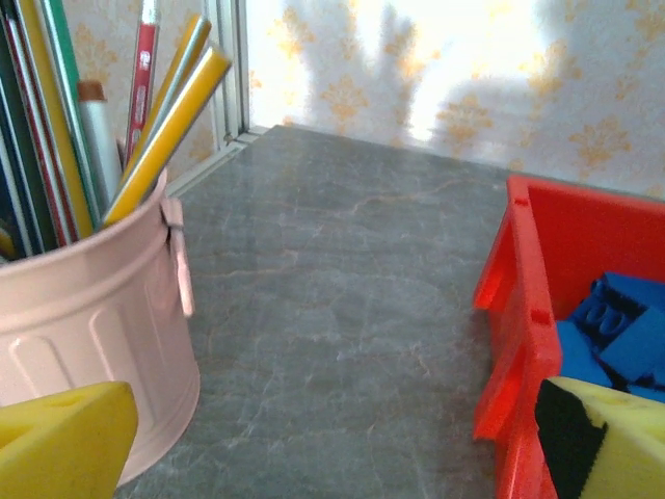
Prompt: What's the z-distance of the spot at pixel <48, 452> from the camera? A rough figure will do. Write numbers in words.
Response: Sixty-nine millimetres.

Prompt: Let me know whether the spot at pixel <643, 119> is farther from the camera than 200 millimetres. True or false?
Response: True.

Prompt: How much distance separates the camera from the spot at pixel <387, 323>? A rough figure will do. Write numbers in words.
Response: Two hundred forty-seven millimetres.

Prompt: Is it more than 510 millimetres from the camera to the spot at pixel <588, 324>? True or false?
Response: False.

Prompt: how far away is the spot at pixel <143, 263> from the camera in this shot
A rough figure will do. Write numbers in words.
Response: One hundred thirty millimetres.

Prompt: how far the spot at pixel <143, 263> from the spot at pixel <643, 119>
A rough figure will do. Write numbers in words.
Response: Four hundred eighty-seven millimetres.

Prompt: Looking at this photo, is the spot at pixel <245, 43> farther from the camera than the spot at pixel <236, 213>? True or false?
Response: True.

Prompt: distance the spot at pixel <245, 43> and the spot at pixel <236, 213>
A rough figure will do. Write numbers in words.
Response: Two hundred sixty-five millimetres.

